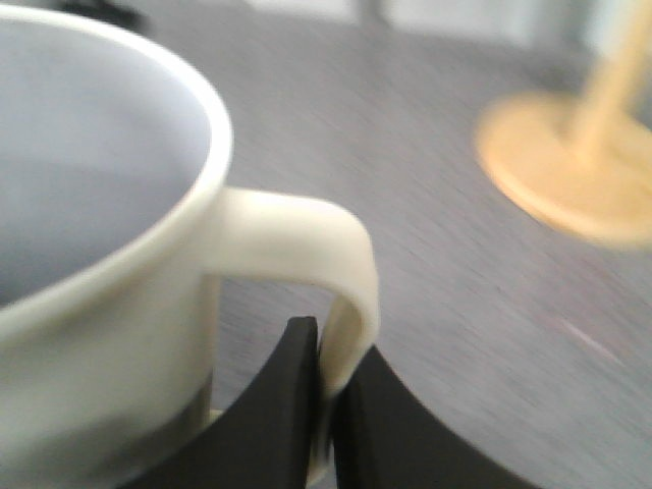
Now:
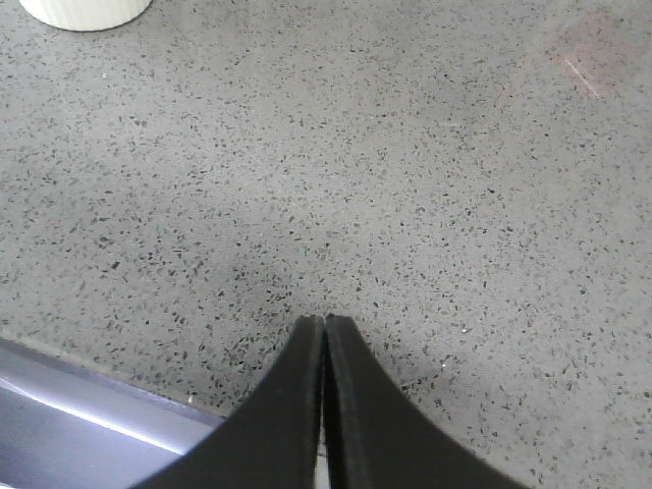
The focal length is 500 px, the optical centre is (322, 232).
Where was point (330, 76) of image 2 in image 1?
out of view
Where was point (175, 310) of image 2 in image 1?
out of view
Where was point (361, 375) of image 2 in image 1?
on the gripper
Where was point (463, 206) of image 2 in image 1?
out of view
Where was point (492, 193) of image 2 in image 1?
out of view
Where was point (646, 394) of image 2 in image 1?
out of view
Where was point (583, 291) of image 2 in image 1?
out of view
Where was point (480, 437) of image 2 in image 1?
out of view
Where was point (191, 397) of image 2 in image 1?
out of view
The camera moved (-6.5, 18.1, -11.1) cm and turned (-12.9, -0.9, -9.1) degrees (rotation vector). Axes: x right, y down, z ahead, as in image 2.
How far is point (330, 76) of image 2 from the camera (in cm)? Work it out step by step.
Same point in image 1: out of view, so can't triangulate
Estimated depth ≈ 29.5 cm
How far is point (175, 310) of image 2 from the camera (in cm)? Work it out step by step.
Same point in image 1: out of view, so can't triangulate
Estimated depth ≈ 21.6 cm
